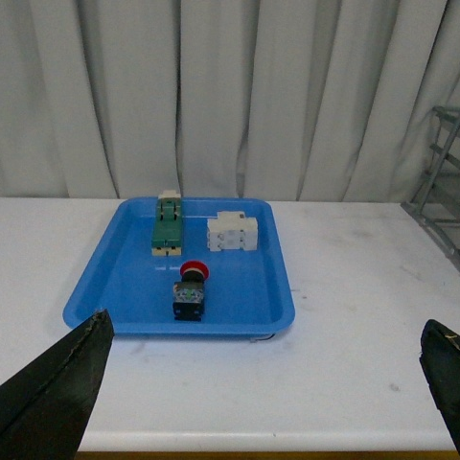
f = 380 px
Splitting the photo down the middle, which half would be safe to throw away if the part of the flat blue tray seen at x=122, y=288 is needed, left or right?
right

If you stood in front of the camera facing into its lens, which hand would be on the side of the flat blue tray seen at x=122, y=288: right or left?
right

